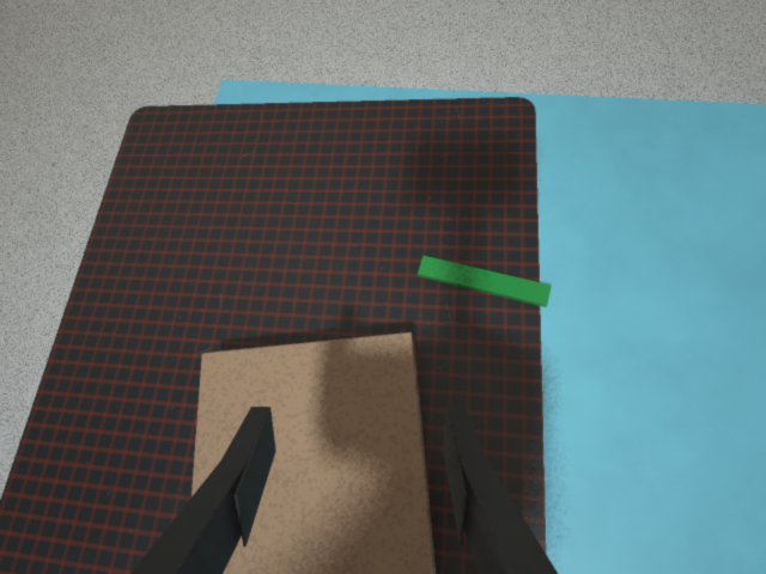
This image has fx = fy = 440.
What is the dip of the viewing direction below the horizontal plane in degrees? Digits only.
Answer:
69
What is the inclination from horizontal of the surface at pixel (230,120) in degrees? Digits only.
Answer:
0
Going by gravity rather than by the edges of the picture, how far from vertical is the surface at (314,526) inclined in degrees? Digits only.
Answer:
90
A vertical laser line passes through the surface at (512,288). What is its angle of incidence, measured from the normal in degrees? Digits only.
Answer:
1
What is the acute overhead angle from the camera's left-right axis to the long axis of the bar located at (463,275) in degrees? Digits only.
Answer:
18
